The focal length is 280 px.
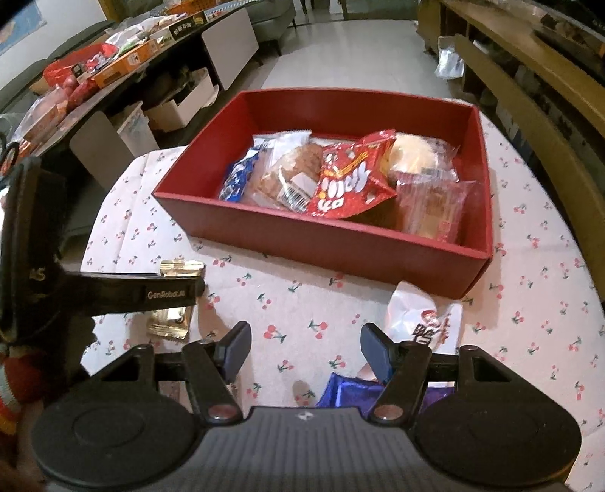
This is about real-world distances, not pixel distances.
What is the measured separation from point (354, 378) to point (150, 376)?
5.64 inches

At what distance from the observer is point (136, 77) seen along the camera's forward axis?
0.48m

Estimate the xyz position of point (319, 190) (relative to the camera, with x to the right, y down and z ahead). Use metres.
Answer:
(0.011, -0.060, 0.230)

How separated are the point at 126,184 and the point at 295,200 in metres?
0.30

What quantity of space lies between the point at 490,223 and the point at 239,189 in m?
0.21

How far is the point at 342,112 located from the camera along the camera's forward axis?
28.8 centimetres

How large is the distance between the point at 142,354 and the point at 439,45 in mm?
1081

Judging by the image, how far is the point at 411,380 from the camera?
0.226 feet

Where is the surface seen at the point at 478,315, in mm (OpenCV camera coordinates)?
(139, 43, 193)

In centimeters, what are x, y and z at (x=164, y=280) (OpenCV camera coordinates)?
(-8.2, 1.0, 15.1)

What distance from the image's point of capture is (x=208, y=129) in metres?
0.28

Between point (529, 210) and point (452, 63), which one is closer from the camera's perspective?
point (529, 210)

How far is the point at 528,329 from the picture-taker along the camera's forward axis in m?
0.18

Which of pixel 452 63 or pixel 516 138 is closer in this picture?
pixel 516 138

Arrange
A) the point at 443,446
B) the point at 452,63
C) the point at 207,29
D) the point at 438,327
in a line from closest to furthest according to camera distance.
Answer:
the point at 443,446
the point at 438,327
the point at 452,63
the point at 207,29

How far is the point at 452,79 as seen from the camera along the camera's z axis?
2.153 feet

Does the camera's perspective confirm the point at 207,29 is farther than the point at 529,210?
Yes

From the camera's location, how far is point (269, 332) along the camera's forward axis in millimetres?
221

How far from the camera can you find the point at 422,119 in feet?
0.84

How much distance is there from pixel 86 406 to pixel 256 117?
0.36m

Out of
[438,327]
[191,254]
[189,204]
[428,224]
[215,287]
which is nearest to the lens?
[438,327]

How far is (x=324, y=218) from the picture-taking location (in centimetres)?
18.0

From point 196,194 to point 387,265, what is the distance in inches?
8.32
